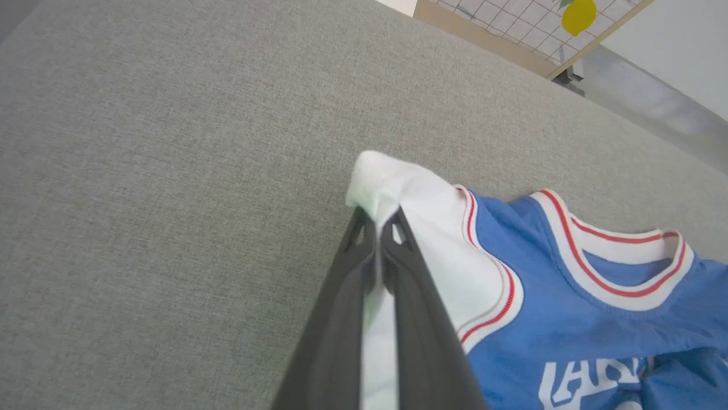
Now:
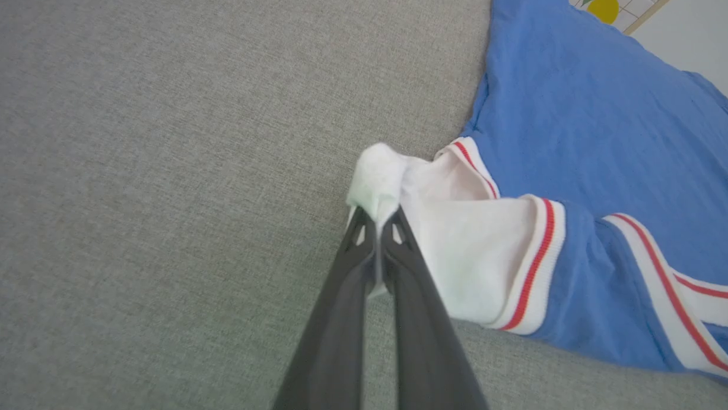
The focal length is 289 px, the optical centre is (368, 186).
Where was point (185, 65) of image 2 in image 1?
[123, 329]
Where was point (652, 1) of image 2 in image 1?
[630, 6]
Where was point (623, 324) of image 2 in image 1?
out of view
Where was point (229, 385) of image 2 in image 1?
out of view
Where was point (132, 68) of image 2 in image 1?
[66, 345]
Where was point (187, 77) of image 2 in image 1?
[129, 347]
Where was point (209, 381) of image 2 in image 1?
out of view
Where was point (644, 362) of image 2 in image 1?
out of view
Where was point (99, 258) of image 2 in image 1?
out of view
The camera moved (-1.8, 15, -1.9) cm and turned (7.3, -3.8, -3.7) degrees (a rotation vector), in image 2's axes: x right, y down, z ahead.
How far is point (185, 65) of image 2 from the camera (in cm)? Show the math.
Same point in image 1: (123, 329)
Lens distortion: too large to triangulate
Estimated depth ≈ 15.8 cm
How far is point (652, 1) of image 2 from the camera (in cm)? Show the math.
Same point in image 1: (630, 6)
Lens distortion: too large to triangulate
Estimated depth ≈ 63.5 cm
